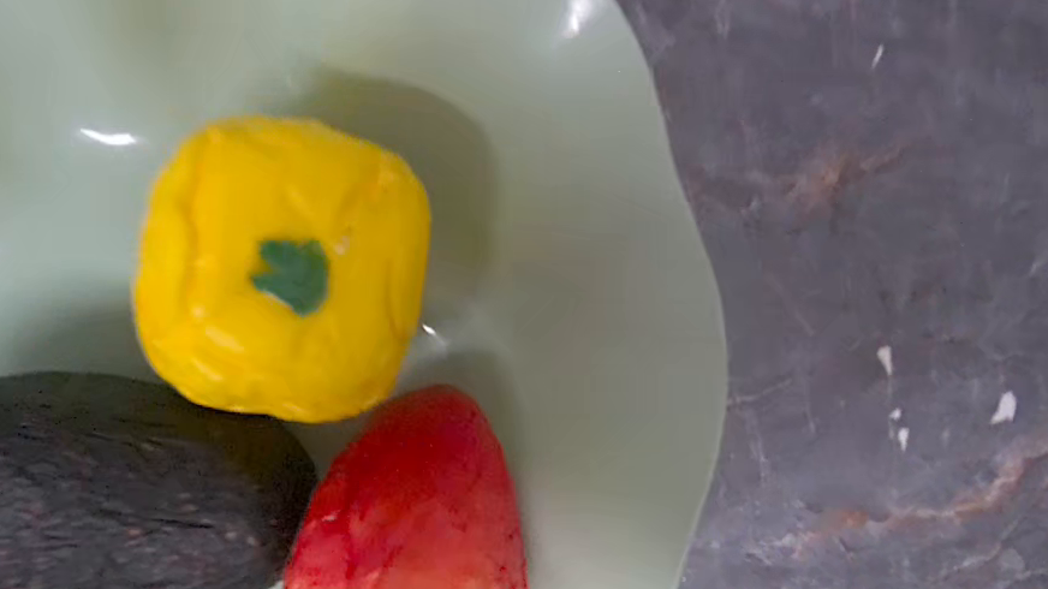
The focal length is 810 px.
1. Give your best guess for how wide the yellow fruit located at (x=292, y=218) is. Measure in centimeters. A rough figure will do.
5 centimeters.
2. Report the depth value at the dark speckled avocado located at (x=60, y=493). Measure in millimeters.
160 millimeters.
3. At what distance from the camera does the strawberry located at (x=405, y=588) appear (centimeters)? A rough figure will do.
15 centimeters.
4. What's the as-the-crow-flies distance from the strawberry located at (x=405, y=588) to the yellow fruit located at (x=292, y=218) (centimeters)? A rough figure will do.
7 centimeters.
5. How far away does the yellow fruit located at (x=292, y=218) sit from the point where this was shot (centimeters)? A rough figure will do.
15 centimeters.
